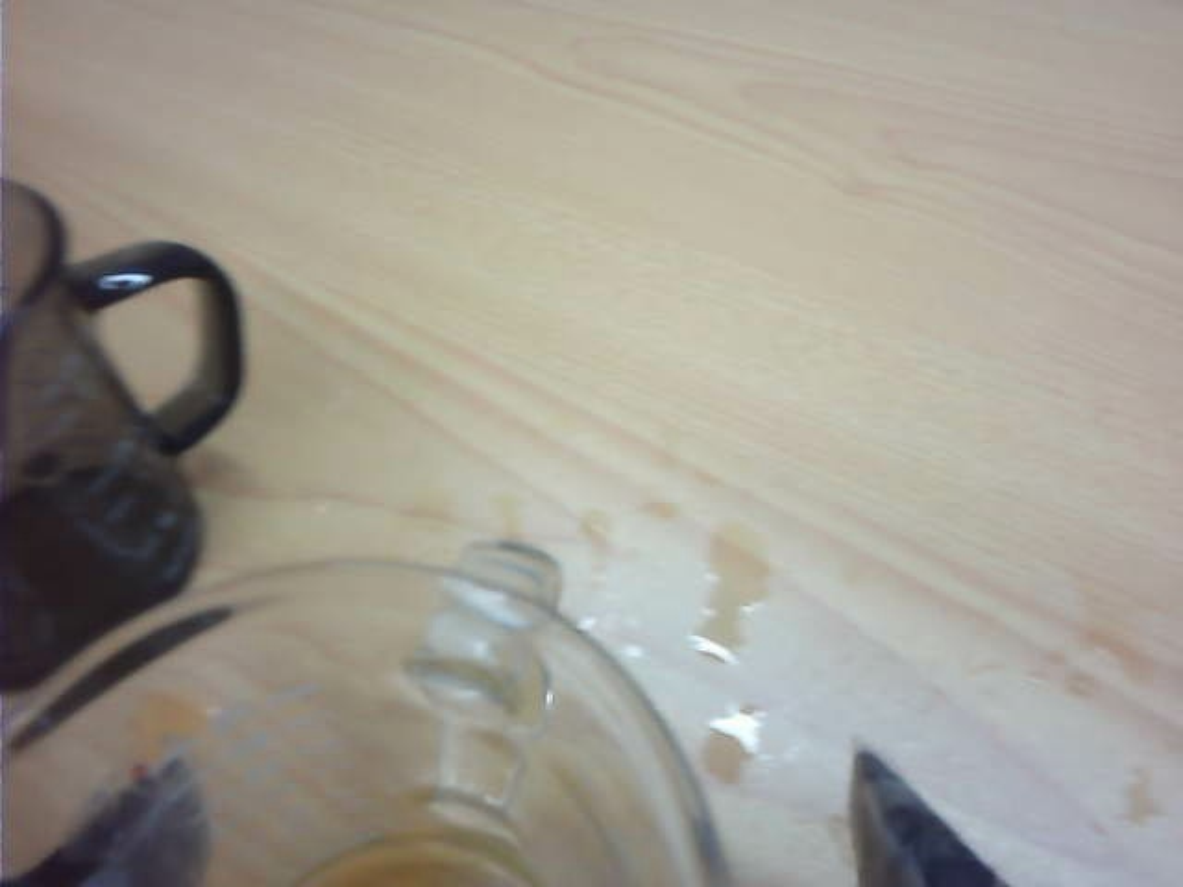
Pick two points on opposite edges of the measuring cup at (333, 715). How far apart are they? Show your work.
Physical span ≈ 10.0 cm
Endpoints: (23, 715), (655, 715)
Span in pixels = 655 − 23 = 632 px
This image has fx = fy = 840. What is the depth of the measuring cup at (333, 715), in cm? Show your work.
Depth = focal length × physical span ÷ span in pixels = 840 × 10.0 ÷ 632 = 13.3 cm
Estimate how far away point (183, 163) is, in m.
0.247
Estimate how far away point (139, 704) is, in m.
0.135
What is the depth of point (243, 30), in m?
0.311
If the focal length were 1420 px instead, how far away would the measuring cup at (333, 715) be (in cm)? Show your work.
Depth = focal length × physical span ÷ span in pixels = 1420 × 10.0 ÷ 632 = 22.5 cm
